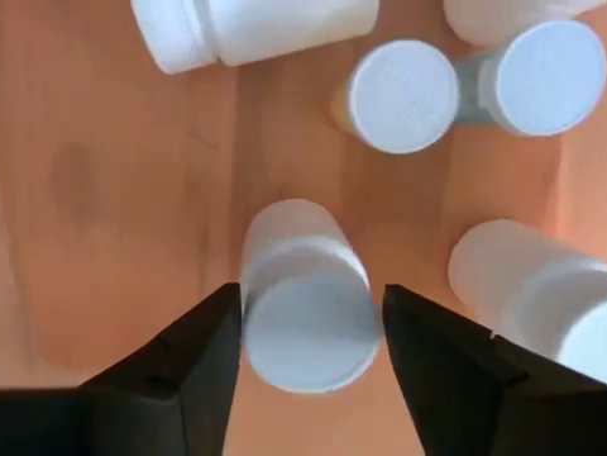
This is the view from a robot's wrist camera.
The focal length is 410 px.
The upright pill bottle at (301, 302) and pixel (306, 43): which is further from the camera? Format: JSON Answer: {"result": "pixel (306, 43)"}
